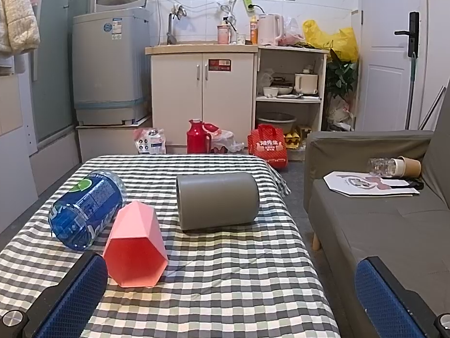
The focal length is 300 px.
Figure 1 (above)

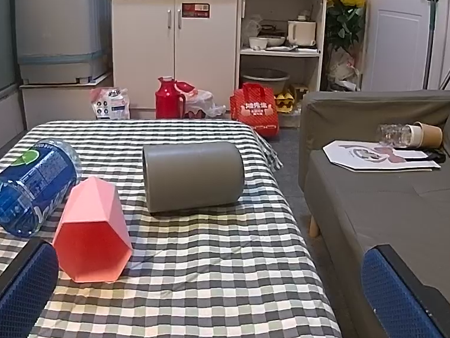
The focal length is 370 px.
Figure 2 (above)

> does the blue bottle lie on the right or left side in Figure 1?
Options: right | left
left
